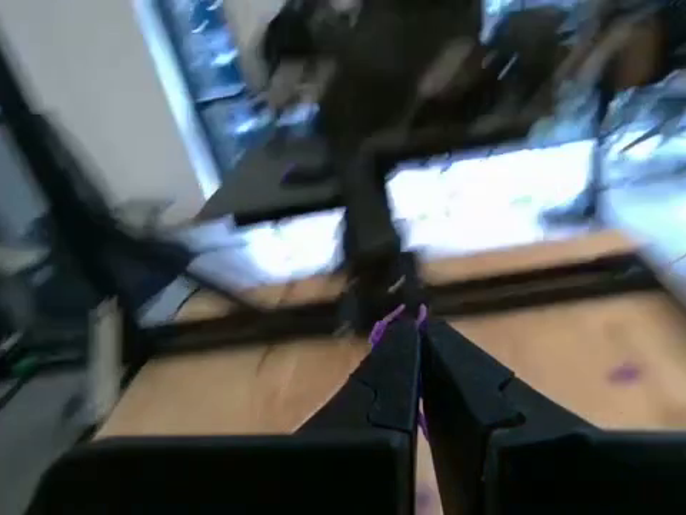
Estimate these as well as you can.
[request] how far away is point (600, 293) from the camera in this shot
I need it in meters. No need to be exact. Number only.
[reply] 0.60
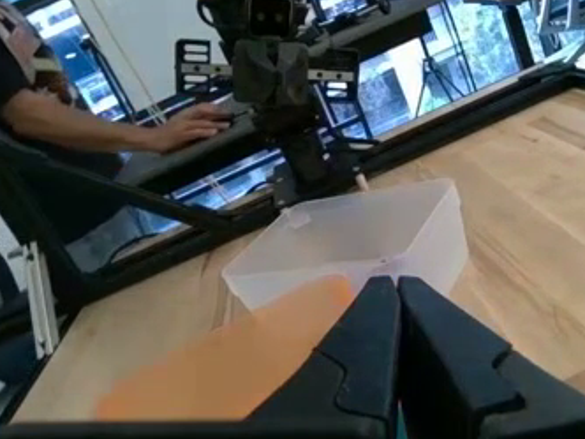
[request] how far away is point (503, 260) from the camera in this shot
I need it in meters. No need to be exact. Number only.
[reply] 0.44
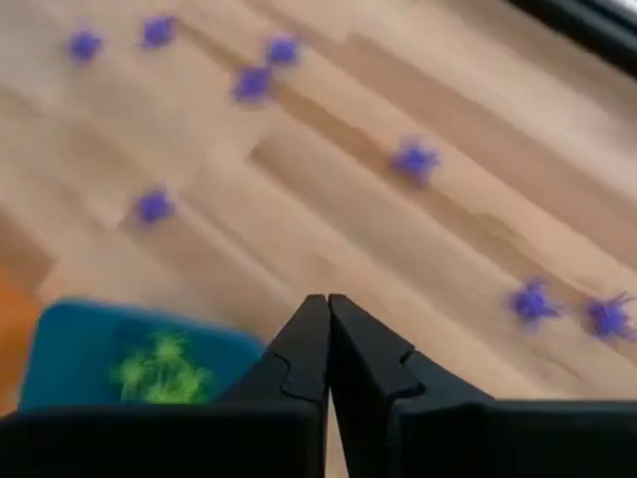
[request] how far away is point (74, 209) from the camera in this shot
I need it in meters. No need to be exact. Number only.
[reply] 0.29
